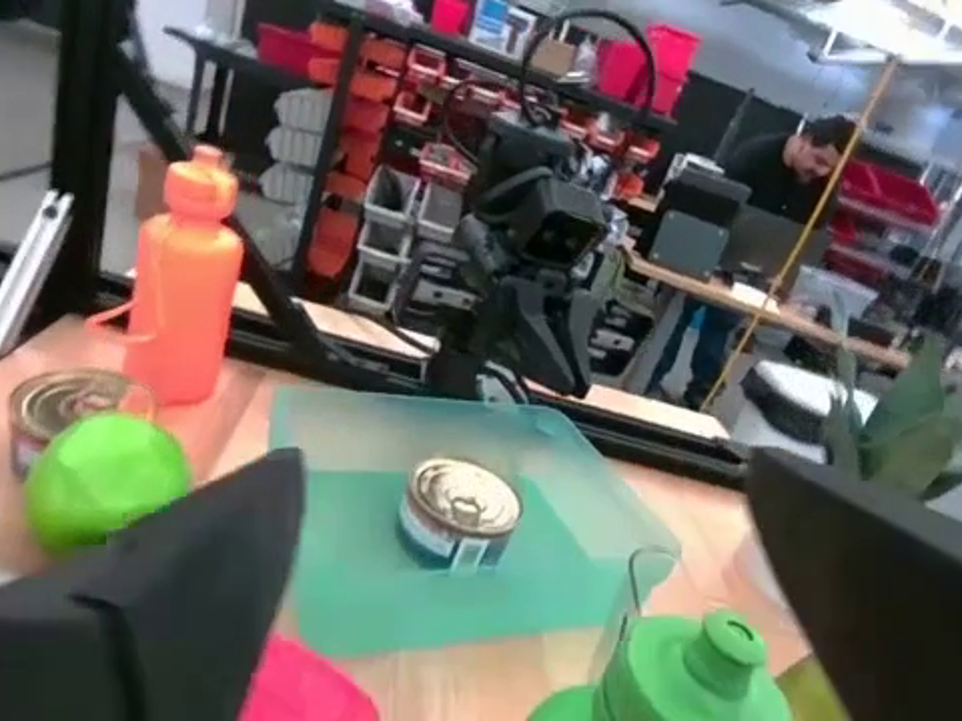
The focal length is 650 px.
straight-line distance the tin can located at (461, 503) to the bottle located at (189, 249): 0.260m.
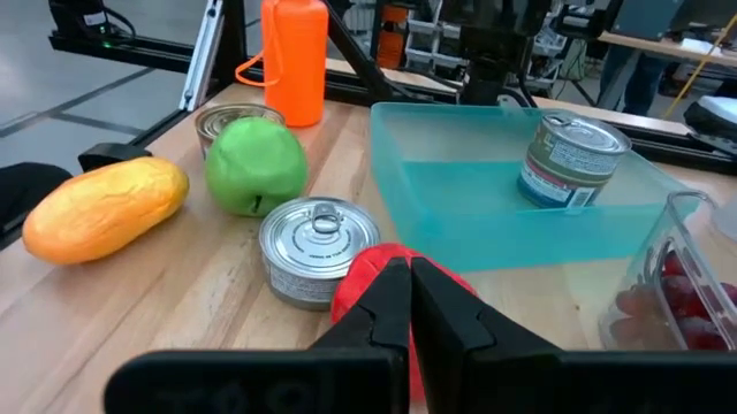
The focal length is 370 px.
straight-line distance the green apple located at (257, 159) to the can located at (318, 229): 0.069m.
